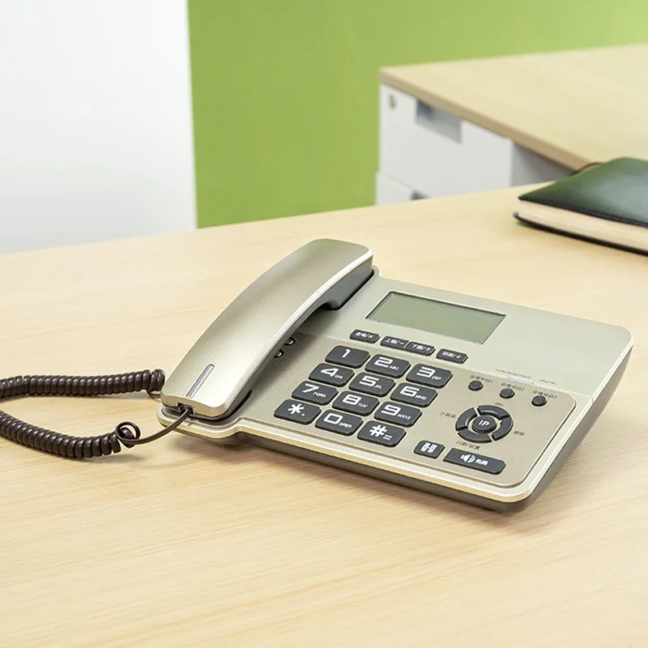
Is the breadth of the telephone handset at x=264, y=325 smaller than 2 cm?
no
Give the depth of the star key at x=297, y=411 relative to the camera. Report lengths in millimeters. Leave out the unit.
1045
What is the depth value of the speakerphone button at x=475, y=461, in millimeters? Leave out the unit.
984
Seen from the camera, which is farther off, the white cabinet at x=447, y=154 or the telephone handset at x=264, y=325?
white cabinet
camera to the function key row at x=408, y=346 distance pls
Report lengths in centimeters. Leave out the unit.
108.9
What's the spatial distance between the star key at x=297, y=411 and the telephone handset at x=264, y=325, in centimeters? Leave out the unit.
7.1
